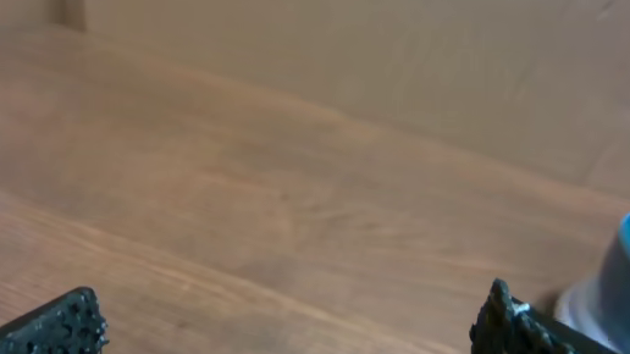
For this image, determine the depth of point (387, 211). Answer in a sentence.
Seen from the camera, point (387, 211) lies at a depth of 0.423 metres.
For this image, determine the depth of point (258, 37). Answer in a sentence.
Seen from the camera, point (258, 37) lies at a depth of 0.585 metres.
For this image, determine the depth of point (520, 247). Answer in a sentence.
Seen from the camera, point (520, 247) lies at a depth of 0.427 metres.
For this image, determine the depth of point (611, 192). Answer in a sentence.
Seen from the camera, point (611, 192) lies at a depth of 0.601 metres.
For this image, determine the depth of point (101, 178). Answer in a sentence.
Seen from the camera, point (101, 178) lies at a depth of 0.355 metres.
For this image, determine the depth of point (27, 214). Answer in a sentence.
Seen from the camera, point (27, 214) lies at a depth of 0.300 metres.
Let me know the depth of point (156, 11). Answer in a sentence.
Point (156, 11) has a depth from the camera of 0.594 metres.
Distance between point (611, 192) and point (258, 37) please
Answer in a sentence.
In the real scene, point (611, 192) and point (258, 37) are separated by 0.571 metres, point to point.
